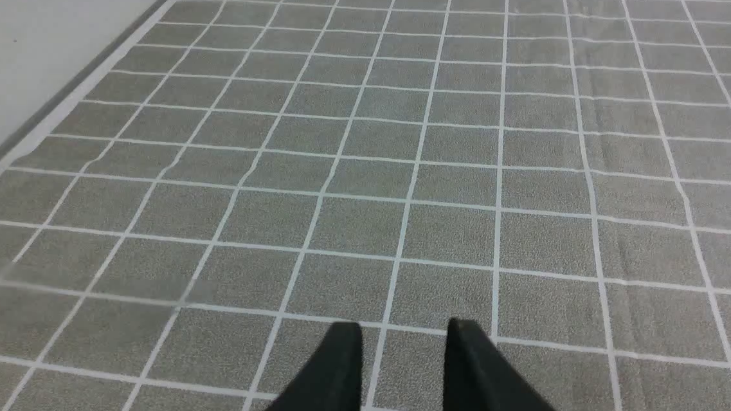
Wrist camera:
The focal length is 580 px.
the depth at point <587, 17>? The estimated depth of point <587, 17> from the camera is 0.524 m.
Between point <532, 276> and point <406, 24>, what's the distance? The distance of point <532, 276> from point <406, 24> is about 0.293 m.
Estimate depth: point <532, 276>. The z-distance from the camera to point <532, 276> is 0.299 m.
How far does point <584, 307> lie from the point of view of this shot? The camera is separated from point <584, 307> by 0.285 m.
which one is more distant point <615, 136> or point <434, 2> Of point <615, 136> and point <434, 2>, the more distant from the viewpoint is point <434, 2>.
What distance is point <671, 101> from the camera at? The range from the camera to point <671, 101> is 0.421 m.
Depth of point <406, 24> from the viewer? The camera is separated from point <406, 24> by 0.511 m.
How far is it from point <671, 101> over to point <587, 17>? Point <671, 101> and point <587, 17> are 0.142 m apart.
